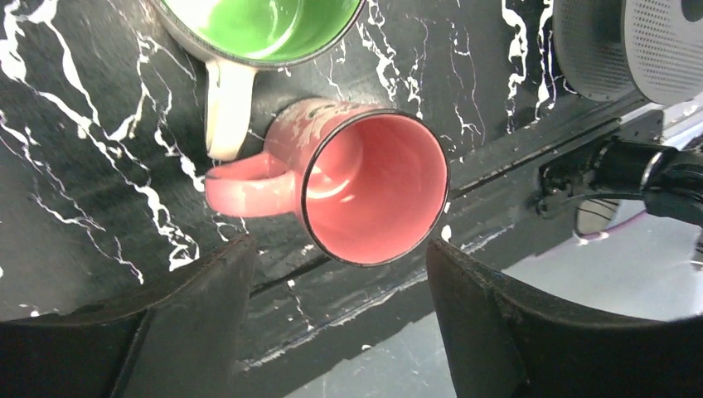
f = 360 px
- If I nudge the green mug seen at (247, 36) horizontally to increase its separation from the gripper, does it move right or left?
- Left
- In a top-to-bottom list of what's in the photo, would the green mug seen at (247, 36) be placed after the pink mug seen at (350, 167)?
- No
